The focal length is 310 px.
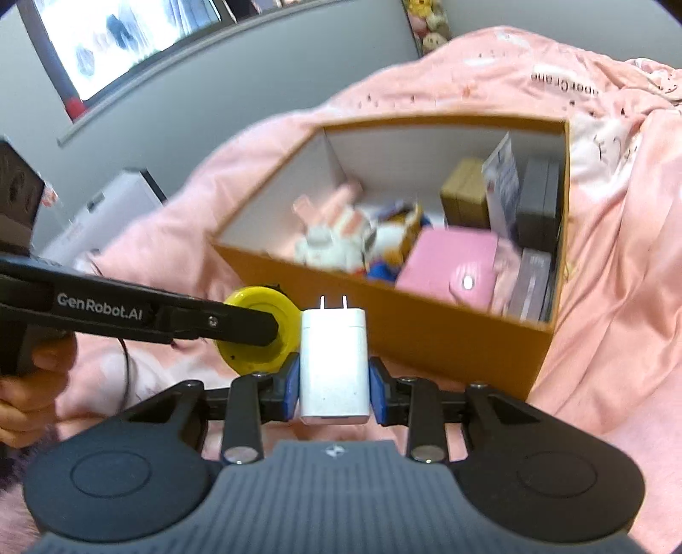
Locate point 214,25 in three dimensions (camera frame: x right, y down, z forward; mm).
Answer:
(-589, -1279, 1082)

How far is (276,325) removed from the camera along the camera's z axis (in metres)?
0.179

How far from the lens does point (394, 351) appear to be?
0.847 ft

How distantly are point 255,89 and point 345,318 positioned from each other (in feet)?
5.196

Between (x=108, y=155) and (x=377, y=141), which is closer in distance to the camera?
(x=377, y=141)

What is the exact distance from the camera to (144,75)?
3.218 ft

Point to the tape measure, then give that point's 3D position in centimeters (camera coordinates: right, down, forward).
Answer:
(287, 324), at (-2.8, 2.1, 18.7)

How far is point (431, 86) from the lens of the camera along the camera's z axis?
1.968 feet

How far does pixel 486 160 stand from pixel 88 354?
0.450m

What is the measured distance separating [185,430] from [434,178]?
369 mm

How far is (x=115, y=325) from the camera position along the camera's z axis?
9.8 centimetres

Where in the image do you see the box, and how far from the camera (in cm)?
[447, 336], 18.2 cm

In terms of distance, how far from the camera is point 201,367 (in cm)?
30.0

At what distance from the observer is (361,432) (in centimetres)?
23.2

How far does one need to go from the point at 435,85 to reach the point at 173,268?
654mm

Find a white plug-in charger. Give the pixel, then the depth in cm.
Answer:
(333, 362), 14.4 cm

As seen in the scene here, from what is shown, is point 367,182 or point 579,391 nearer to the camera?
point 579,391

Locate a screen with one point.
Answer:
(119, 47)

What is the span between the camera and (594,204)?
0.830 feet

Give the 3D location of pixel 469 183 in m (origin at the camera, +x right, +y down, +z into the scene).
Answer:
(0.124, -0.097, 0.268)

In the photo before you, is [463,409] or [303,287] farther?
[303,287]
